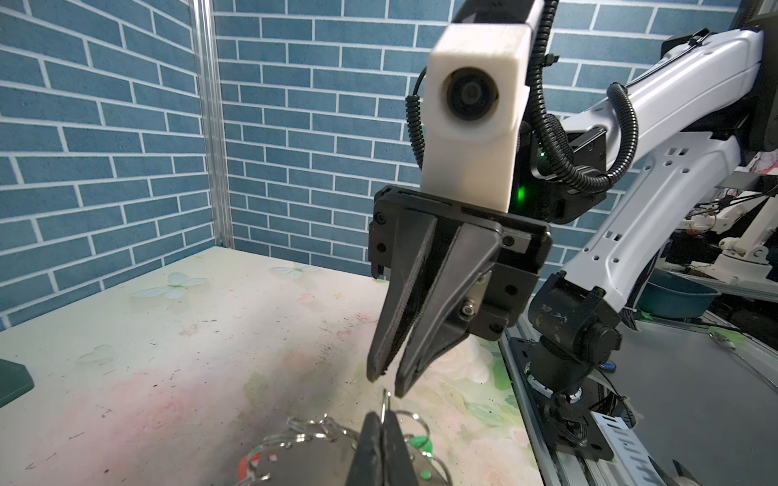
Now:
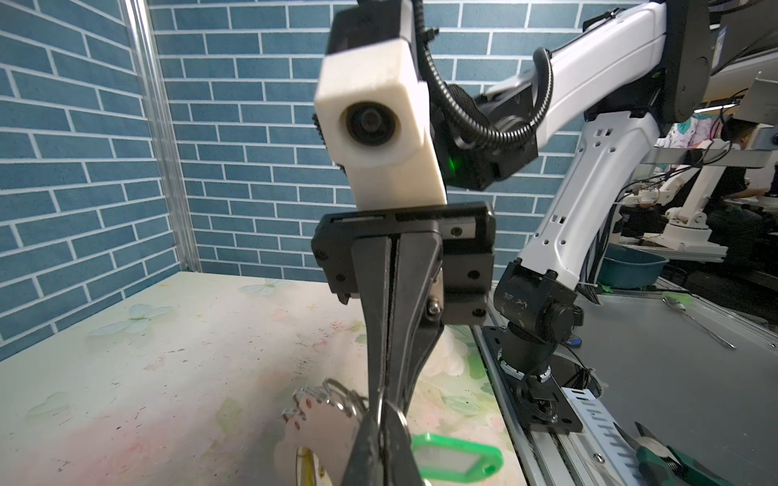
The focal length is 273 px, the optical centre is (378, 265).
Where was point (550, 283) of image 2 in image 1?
[596, 301]
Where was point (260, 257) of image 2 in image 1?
[290, 241]
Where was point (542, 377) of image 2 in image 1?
[572, 397]
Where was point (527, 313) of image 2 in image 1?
[565, 329]
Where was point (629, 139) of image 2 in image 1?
[707, 162]
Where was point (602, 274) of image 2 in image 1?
[643, 300]
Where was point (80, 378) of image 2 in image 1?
[123, 334]
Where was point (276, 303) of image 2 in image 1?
[303, 288]
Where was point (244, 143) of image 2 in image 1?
[287, 128]
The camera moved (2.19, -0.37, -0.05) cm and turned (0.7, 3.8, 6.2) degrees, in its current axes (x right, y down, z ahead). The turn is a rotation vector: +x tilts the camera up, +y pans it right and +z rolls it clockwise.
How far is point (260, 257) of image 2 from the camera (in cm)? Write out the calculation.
In image 1: (290, 241)
Lens distortion: small
Corrected for the turn = (290, 241) rotated by (-0.7, -3.8, -6.2) degrees = (268, 255)
Shift in x = 268 − 260 = 8 px, too small to triangulate
Depth by eye ≈ 75.1 cm
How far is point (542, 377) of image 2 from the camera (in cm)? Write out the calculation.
In image 1: (572, 397)
Lens distortion: small, but non-square pixels can throw off triangulation
Depth by eye ≈ 38.2 cm
